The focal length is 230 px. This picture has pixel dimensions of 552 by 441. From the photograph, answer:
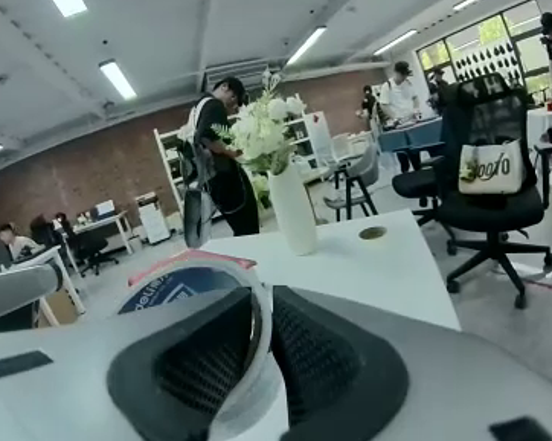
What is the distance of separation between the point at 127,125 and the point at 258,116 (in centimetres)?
459.2

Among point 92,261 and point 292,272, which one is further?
point 92,261

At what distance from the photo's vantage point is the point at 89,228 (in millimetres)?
3660

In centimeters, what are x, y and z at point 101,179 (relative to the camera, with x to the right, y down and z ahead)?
(-333.1, -66.8, 369.6)

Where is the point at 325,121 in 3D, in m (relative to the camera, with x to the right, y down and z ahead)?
(1.068, -2.049, 4.501)

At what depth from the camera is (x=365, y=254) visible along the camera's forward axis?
0.413 metres

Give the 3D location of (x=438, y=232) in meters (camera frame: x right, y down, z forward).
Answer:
(1.292, 0.139, 1.676)

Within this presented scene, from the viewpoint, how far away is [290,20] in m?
2.731

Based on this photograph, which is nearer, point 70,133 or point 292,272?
point 292,272

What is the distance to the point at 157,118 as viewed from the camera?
12.503ft

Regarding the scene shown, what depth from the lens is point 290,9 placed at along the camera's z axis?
8.042 ft

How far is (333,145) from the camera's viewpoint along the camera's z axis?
13.627 ft

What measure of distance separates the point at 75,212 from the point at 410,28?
7950mm

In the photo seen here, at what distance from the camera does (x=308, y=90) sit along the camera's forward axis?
14.119 feet

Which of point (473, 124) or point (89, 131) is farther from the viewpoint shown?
point (89, 131)

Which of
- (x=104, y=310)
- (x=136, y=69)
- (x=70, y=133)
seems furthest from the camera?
(x=70, y=133)

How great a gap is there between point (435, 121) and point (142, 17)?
11.196 ft

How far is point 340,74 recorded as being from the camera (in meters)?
4.344

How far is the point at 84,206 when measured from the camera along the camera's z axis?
145.95 inches

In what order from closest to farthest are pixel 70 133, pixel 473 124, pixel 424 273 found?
1. pixel 424 273
2. pixel 473 124
3. pixel 70 133

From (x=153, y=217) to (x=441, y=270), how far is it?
417.5 centimetres

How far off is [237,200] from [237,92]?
2.513 ft

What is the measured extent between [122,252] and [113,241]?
273 mm
